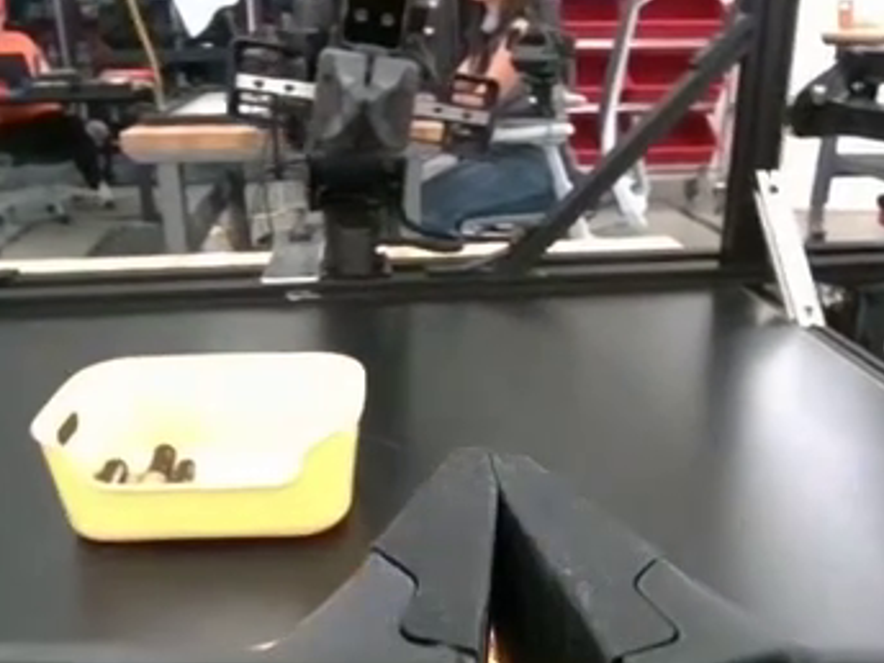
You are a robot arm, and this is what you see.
Ignore everything else; how wide is the yellow tray at (204,448) (millimeters)? 151 mm wide.
What distance is the yellow tray at (204,448) from the camera at (millimeters)? Around 481 mm.
